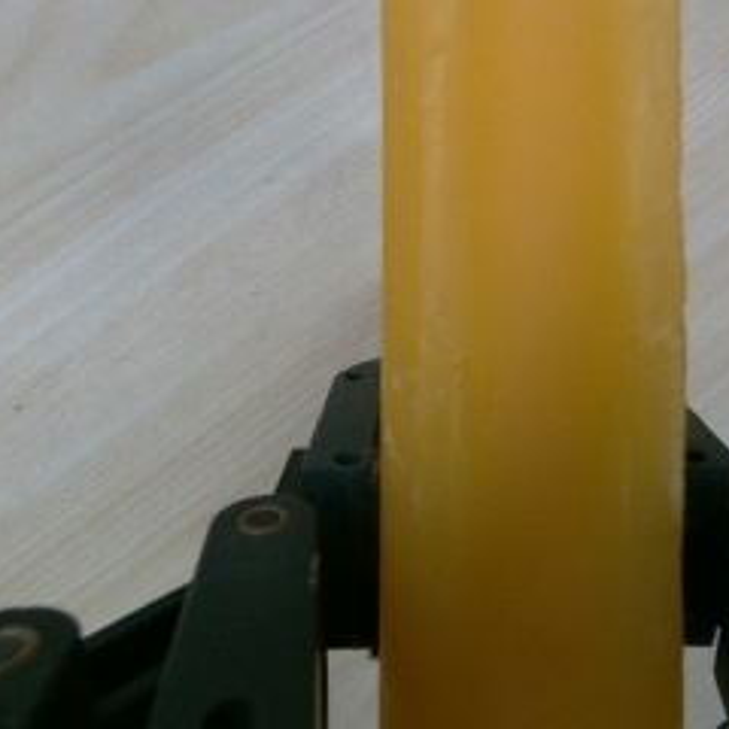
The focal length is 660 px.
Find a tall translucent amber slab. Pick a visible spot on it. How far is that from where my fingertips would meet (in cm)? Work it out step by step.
Where the fingertips would meet: pixel (493, 408), depth: about 11.4 cm
Tall translucent amber slab: pixel (533, 232), depth: about 6.5 cm
Ahead = object depth - fingertip depth = 6.5 - 11.4 = -4.9 cm
Right of the fingertips: about 0.0 cm
Down from the fingertips: about -2.0 cm
Straight-line distance = sqrt(ahead^2 + right^2 + down^2) = sqrt((-4.9)^2 + 0.0^2 + (-2.0)^2) = 5.3 cm
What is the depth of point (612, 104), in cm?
6.5
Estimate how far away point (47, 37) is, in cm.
17.1
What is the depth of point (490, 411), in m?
0.066
